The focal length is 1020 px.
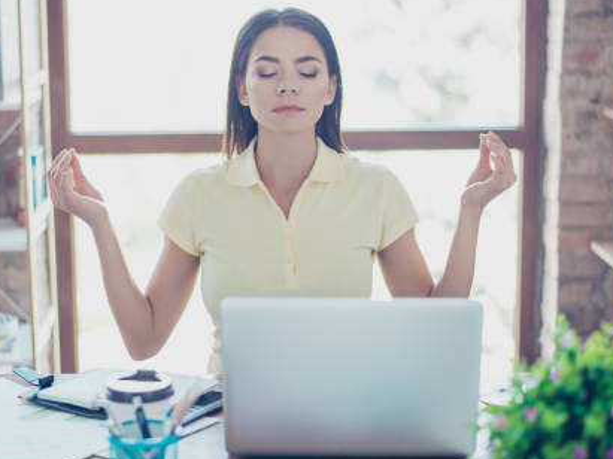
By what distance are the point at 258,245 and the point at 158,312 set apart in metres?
0.24

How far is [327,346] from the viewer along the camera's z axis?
1.29 m

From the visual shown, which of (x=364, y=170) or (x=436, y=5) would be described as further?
(x=436, y=5)

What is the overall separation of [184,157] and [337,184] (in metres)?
1.18

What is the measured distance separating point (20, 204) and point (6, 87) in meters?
0.36

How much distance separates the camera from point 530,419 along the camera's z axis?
1023mm

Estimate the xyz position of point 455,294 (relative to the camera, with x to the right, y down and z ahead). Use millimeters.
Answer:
(268, 117, 1858)

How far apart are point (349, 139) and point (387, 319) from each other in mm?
1794

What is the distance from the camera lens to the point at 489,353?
10.8 feet

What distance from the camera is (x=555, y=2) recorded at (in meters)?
2.96

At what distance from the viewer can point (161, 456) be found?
1.21 m

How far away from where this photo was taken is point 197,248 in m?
2.02

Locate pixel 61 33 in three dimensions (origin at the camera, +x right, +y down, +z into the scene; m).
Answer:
(-0.72, -0.58, 2.99)

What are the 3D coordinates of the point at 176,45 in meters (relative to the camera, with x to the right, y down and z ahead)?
(-0.39, -0.56, 3.09)

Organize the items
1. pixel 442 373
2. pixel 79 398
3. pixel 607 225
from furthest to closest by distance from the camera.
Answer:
1. pixel 607 225
2. pixel 79 398
3. pixel 442 373

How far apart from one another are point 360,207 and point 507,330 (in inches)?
55.1

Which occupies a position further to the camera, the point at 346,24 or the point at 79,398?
the point at 346,24

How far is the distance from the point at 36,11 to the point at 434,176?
127 centimetres

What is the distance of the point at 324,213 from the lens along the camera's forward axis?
1.98 metres

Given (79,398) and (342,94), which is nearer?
(79,398)

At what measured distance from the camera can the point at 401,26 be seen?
3078 millimetres

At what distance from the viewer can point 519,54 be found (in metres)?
3.09

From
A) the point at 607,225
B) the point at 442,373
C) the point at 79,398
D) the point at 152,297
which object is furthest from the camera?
the point at 607,225
